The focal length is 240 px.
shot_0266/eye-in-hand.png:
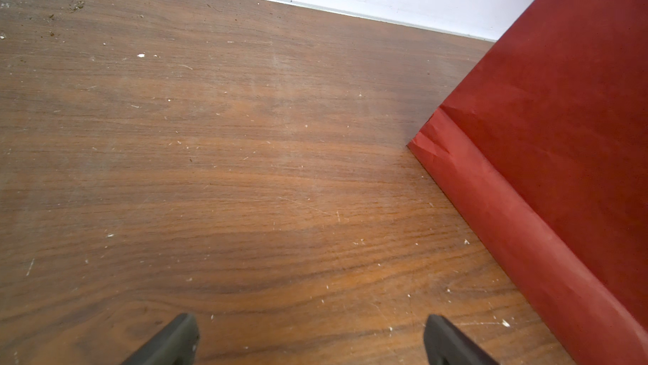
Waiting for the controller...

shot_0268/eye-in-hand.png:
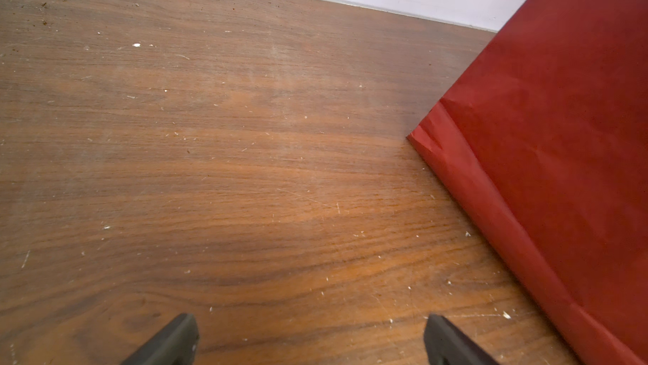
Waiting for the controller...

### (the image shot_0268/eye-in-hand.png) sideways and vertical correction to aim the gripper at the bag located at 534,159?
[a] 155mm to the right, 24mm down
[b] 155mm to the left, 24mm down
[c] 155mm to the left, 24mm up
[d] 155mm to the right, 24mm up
[d] 155mm to the right, 24mm up

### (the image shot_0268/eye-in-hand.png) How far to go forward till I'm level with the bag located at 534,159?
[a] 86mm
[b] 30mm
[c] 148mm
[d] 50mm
[a] 86mm

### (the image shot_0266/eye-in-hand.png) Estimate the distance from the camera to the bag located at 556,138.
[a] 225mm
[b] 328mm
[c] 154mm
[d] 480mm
[c] 154mm

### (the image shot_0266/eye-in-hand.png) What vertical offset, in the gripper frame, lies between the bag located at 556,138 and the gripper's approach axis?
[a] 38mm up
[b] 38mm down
[a] 38mm up

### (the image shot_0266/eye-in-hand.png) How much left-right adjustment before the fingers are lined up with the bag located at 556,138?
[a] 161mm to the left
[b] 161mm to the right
[b] 161mm to the right

